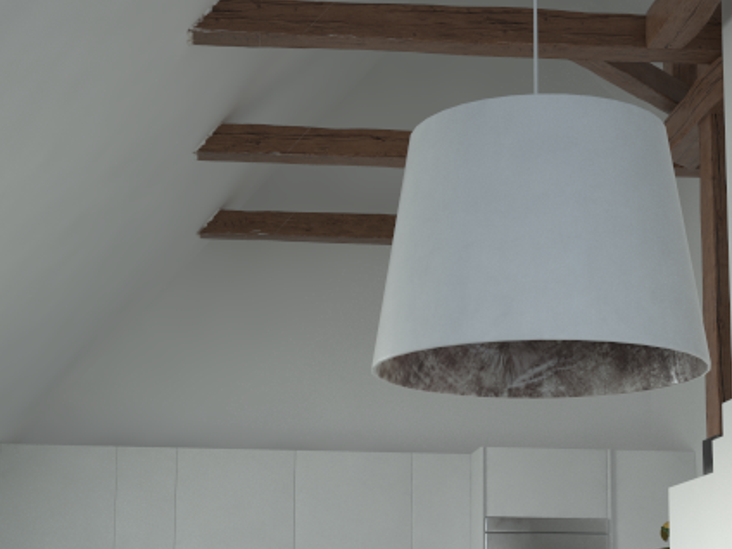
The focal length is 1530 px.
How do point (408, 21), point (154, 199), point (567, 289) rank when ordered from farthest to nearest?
1. point (154, 199)
2. point (408, 21)
3. point (567, 289)

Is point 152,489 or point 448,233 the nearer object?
point 448,233

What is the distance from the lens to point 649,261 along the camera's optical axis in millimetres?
2983

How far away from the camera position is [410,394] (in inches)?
328

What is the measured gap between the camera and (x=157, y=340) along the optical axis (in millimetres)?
8268

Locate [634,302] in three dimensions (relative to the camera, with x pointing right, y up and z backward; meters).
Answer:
(0.51, -0.06, -2.92)

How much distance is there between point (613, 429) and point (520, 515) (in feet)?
3.78

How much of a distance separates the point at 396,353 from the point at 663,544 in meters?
4.85

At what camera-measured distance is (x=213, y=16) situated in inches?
214

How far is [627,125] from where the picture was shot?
308 centimetres

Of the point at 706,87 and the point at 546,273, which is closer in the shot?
the point at 546,273

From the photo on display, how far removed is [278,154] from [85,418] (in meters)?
2.20

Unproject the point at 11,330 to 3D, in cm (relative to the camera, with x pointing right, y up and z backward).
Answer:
(-146, -23, -628)

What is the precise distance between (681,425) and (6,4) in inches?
193

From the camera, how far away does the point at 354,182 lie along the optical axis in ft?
28.2

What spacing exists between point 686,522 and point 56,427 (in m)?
3.76

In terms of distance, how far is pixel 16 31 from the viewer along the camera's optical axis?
415cm

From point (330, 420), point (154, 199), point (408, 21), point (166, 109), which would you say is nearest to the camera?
point (408, 21)

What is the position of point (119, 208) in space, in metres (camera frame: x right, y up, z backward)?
(-1.02, 0.27, -6.34)

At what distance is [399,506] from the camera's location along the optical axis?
7.72 meters

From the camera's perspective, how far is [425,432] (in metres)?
8.29

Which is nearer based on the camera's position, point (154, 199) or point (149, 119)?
point (149, 119)

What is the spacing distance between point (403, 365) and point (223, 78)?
3110 mm
